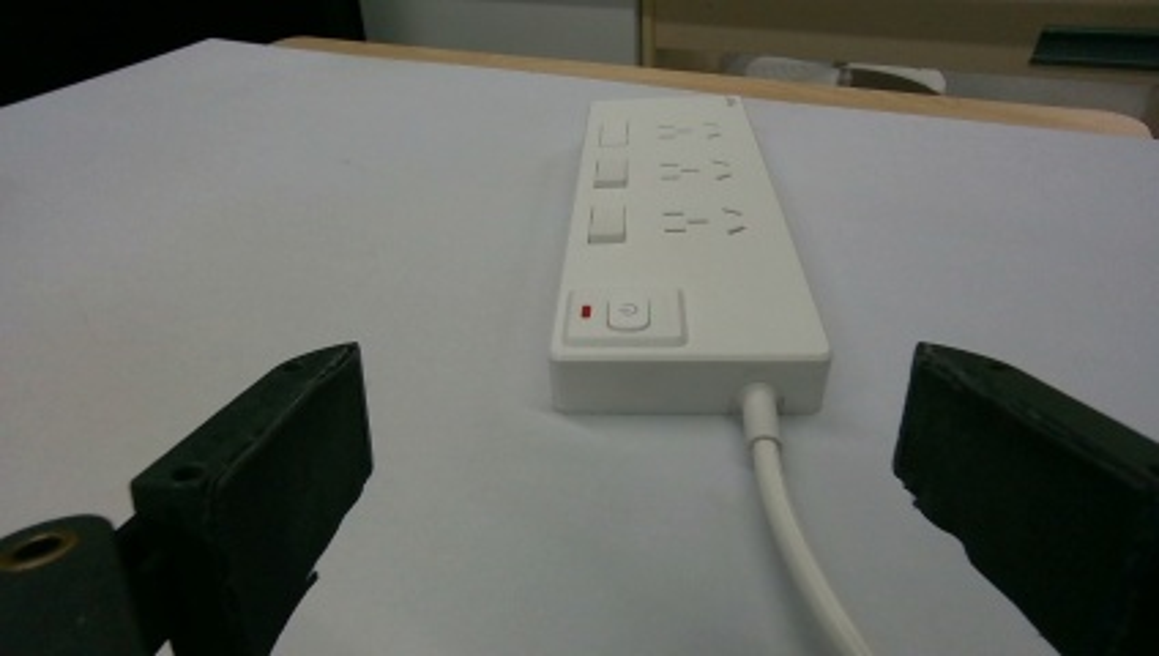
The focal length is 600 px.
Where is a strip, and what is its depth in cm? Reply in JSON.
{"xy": [687, 252], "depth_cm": 21.8}
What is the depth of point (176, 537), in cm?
5.9
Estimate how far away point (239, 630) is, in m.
0.063
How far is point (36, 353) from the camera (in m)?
0.239
